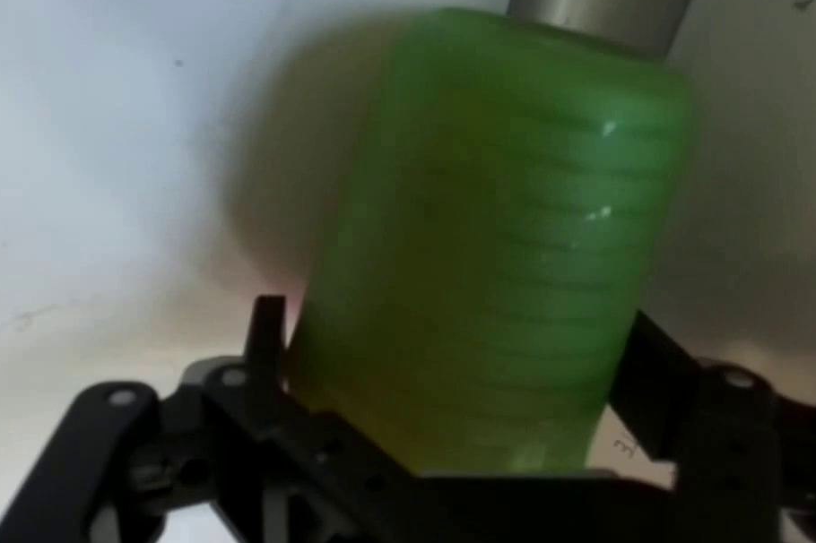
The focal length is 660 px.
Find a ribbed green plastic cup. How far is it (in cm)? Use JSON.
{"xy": [478, 279], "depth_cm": 12.1}
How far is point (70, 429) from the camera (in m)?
0.103
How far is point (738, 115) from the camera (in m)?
0.135
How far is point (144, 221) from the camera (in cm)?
15.9
